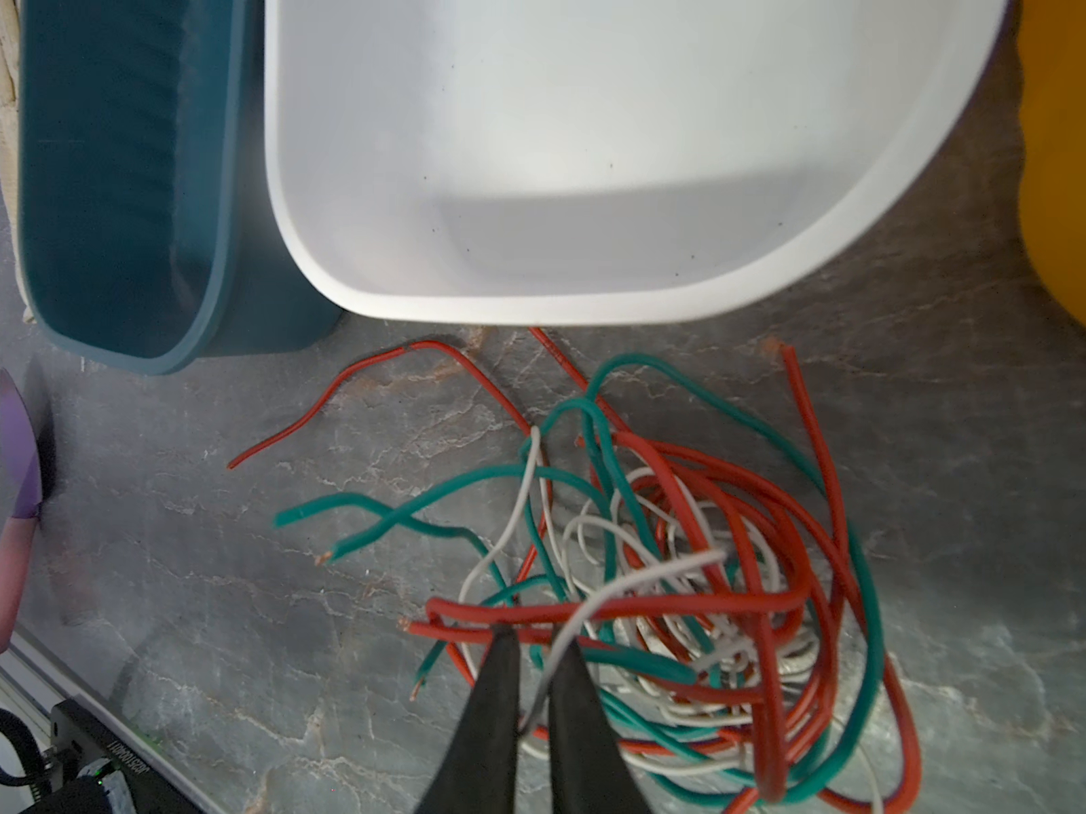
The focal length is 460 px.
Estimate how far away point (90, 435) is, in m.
0.330
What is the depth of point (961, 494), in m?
0.118
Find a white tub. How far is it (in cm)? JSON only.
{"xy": [531, 162], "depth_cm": 16.6}
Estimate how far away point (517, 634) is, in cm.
9.0
